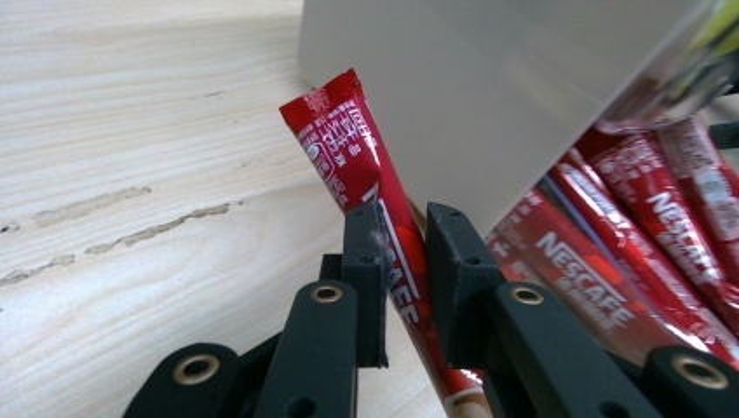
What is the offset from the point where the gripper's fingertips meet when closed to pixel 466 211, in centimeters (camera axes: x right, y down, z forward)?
(3.2, -0.6, 5.1)

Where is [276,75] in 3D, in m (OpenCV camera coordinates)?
(-0.062, -0.089, 0.251)

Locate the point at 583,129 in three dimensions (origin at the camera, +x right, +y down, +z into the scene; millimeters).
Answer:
(64, -24, 113)

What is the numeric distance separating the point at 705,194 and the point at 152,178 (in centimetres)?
25.0

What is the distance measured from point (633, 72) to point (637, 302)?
0.078 metres

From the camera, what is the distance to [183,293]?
158mm

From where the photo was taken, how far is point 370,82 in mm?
183

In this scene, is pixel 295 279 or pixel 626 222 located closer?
pixel 626 222

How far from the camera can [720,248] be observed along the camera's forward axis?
158 millimetres

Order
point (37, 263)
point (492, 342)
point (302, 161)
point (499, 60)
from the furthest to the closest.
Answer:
point (302, 161), point (37, 263), point (499, 60), point (492, 342)

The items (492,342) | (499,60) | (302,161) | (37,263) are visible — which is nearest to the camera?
(492,342)

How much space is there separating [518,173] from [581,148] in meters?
0.067

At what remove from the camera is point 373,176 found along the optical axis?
4.15 inches

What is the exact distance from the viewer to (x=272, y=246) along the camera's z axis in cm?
18.0

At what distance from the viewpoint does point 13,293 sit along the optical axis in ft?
0.467

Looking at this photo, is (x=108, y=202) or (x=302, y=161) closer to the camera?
(x=108, y=202)

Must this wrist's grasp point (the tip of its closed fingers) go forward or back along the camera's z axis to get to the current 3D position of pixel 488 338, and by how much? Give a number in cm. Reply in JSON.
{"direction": "back", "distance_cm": 3.6}

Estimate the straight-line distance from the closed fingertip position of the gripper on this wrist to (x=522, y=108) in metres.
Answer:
0.059

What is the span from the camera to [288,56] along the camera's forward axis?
26.6 centimetres

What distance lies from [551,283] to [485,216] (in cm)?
3.6

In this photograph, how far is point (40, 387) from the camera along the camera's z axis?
129 mm

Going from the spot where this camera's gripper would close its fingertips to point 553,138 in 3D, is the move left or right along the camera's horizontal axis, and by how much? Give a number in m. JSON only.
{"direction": "right", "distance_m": 0.049}

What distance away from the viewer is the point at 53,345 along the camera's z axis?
5.36 inches

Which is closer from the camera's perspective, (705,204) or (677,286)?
(677,286)

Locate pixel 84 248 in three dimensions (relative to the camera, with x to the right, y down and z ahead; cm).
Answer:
(-12.0, 1.6, 15.8)

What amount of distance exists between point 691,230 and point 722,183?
2.4cm

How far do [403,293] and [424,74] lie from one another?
96 mm
